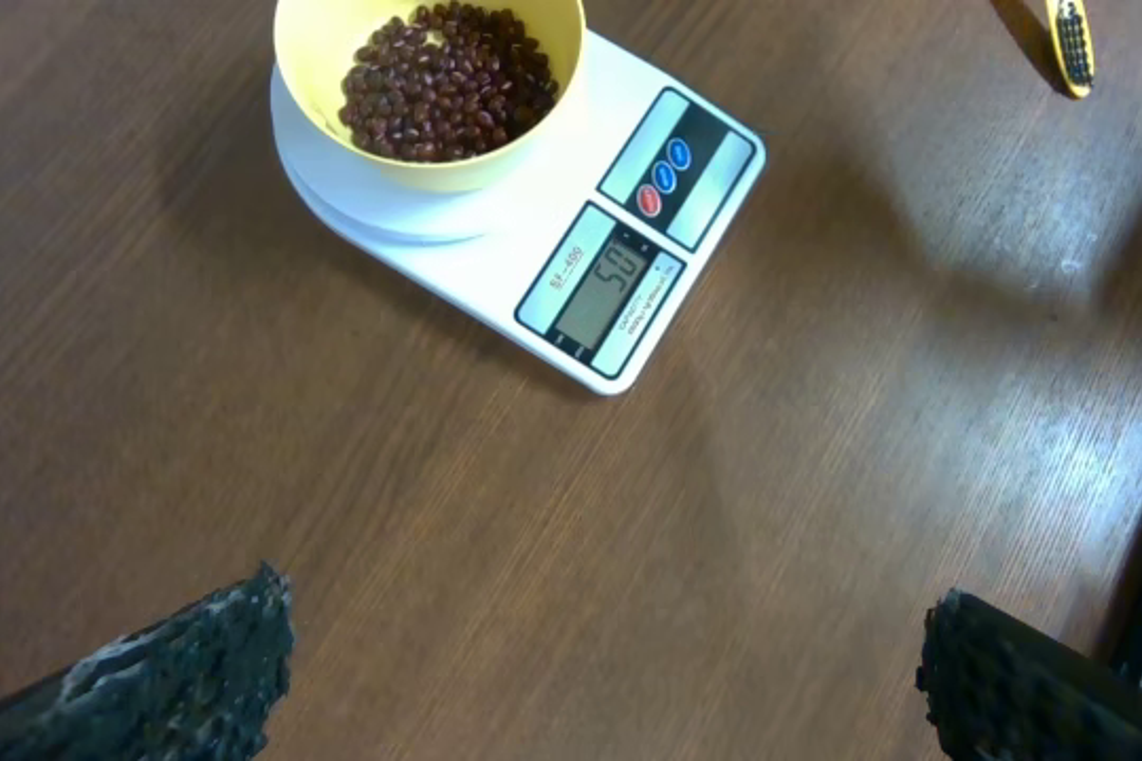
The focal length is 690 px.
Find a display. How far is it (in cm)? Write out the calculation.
Position in the image: (614, 273)
Endpoints: (573, 336), (630, 250)
Apparent size = √((630 − 573)² + (336 − 250)²) = 103 px
True size ≈ 4.9 cm
Depth = focal length × true size / apparent size = 690 × 4.9 / 103 = 32.8 cm
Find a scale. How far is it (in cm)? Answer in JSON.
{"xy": [563, 252], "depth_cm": 31.6}
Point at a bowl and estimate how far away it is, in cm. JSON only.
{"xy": [309, 49], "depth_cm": 27.5}
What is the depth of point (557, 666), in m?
0.30
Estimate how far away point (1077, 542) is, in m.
0.33
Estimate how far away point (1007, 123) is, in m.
0.38
